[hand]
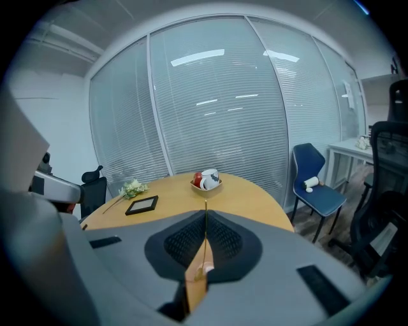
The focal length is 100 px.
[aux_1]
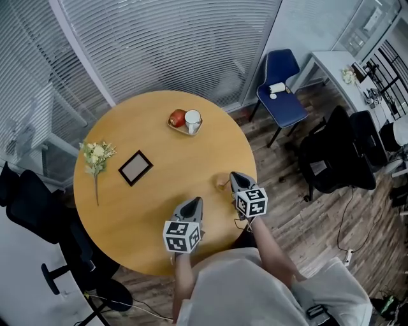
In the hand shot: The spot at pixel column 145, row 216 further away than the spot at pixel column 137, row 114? no
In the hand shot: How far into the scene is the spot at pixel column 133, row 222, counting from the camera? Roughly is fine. I'd estimate 0.30 m.
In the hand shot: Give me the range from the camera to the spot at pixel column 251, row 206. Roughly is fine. 0.30 m, roughly.
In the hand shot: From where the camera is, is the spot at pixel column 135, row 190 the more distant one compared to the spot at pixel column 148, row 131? no
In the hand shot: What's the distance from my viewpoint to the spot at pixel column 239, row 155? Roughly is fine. Estimated at 0.76 m.
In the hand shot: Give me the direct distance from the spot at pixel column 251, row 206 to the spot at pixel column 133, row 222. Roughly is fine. Around 0.46 m, point to point.
